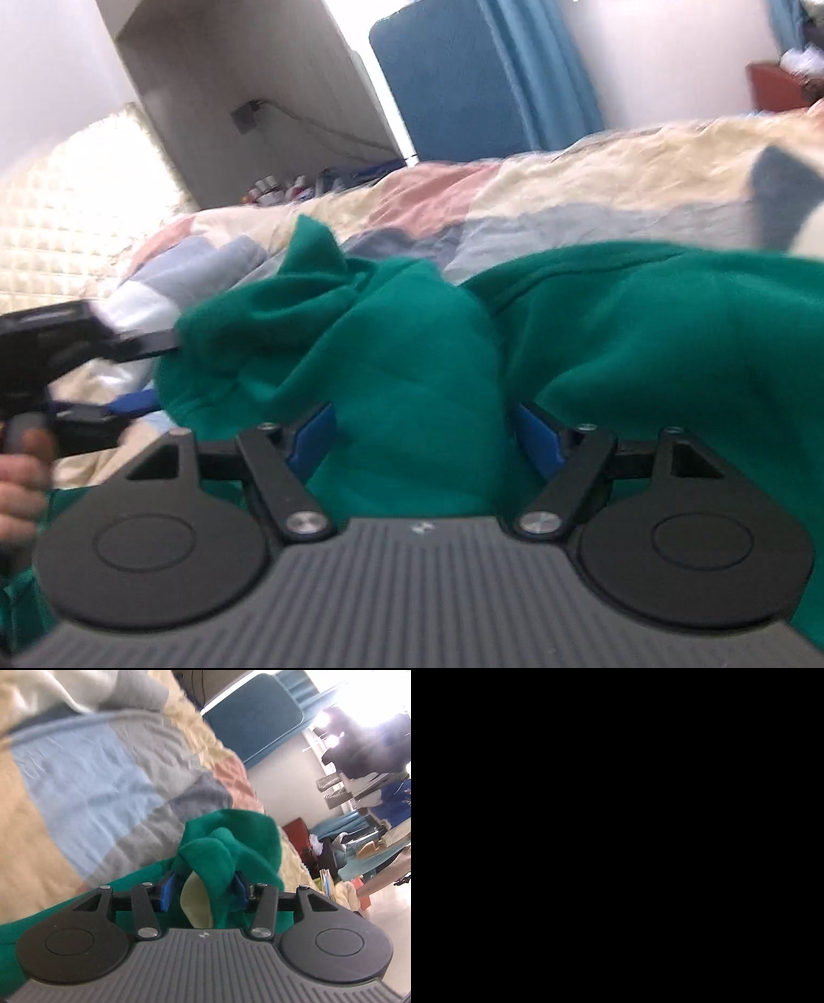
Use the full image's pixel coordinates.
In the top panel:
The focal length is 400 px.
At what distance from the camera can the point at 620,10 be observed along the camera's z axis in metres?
1.254

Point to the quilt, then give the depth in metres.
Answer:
(605,179), 0.359 metres

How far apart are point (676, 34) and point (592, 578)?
7.551ft

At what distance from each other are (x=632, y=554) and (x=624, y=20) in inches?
88.08

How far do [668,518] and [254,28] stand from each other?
1557 mm

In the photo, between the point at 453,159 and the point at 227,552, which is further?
the point at 453,159

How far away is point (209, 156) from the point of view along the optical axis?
1091mm

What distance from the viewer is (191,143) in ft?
3.362

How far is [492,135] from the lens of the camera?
1.084m

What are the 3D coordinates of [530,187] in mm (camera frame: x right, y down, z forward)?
(135, -167, 418)

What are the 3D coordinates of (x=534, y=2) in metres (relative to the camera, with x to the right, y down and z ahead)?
(0.571, -1.585, 1.334)

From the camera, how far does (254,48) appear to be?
3.452ft

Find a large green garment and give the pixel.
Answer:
(633,324)

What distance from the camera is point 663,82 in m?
1.419

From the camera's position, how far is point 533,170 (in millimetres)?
449

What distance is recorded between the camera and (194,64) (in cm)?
98.8

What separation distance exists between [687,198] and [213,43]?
5.090 ft

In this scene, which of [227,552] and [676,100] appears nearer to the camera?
[227,552]

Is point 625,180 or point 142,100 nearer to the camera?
point 625,180
